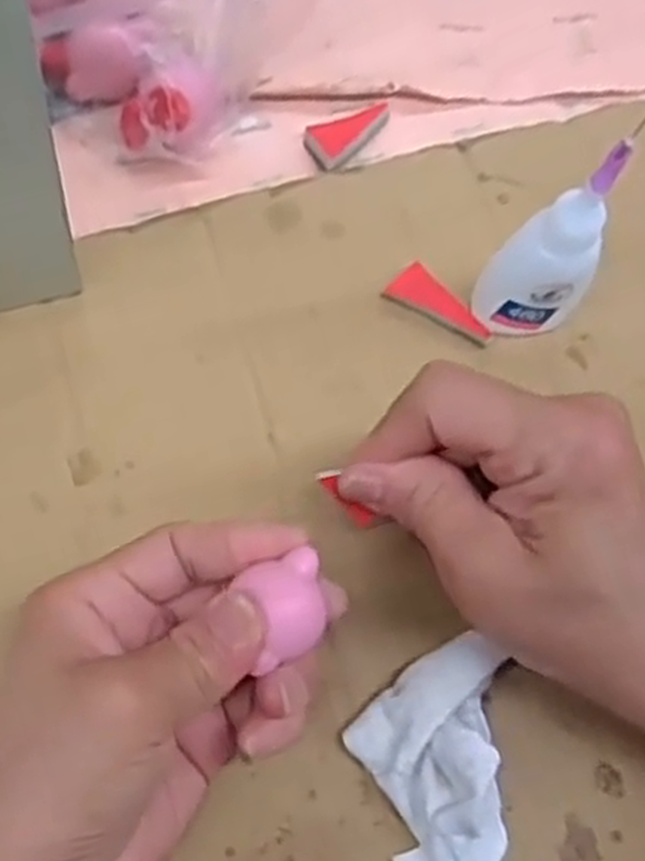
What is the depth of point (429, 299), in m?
0.346
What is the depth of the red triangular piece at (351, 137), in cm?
36.6
